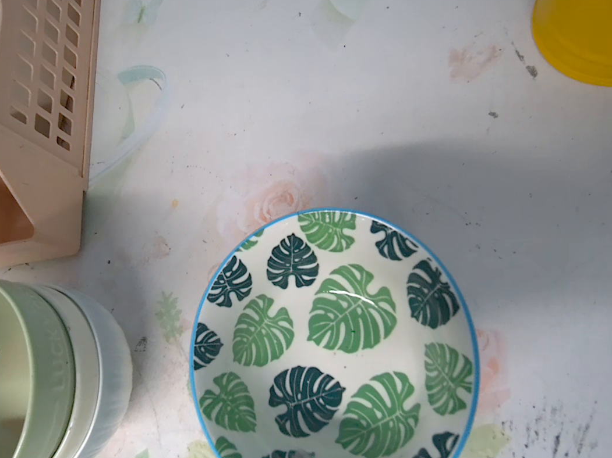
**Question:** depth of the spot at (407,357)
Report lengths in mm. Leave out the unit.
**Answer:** 199

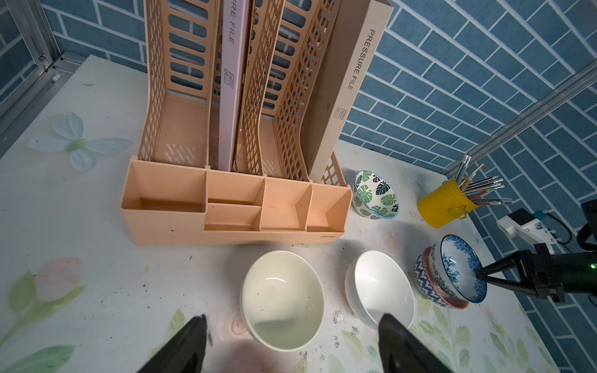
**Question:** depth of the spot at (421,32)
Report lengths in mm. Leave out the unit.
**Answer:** 452

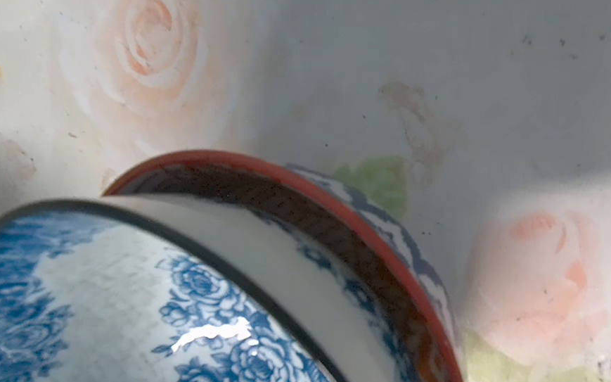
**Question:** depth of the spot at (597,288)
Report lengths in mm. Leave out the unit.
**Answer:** 126

